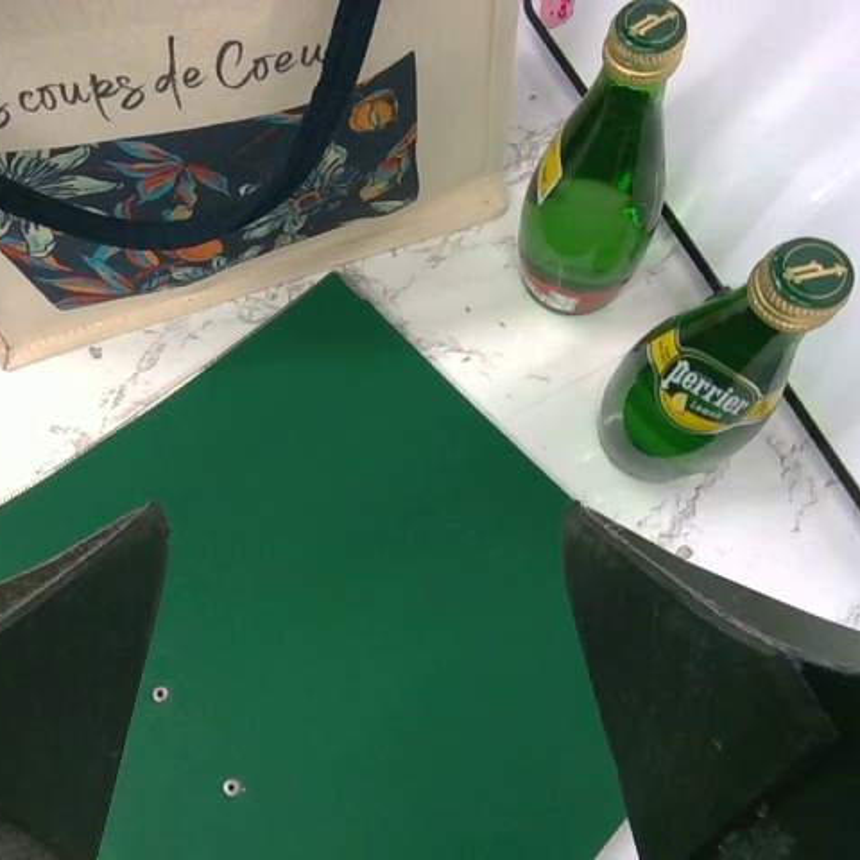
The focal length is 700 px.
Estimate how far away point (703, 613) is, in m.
0.09
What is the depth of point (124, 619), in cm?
12.6
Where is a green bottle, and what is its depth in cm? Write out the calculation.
Pixel: (699, 384)
Opposite edges: (682, 311), (776, 405)
Apparent span = √((776 − 682)² + (405 − 311)²) = 133 px
Actual span ≈ 5.2 cm
Depth = focal length × actual span ÷ apparent span = 700 × 5.2 ÷ 133 = 27.4 cm
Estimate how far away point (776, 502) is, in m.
0.38
